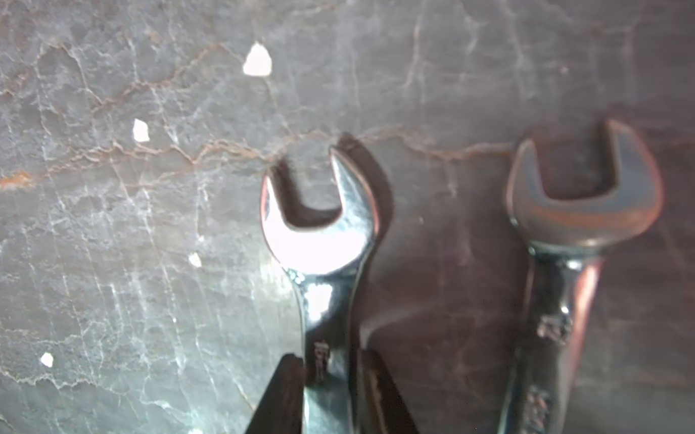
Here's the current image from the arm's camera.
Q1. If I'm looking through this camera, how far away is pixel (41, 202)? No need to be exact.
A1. 5 in.

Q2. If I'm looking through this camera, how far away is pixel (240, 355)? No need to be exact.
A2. 5 in.

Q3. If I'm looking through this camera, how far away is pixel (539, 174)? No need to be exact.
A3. 3 in.

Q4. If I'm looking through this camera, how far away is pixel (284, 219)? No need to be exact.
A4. 4 in.

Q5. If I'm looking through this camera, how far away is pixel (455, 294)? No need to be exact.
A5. 4 in.

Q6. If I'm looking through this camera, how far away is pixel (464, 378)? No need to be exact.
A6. 4 in.

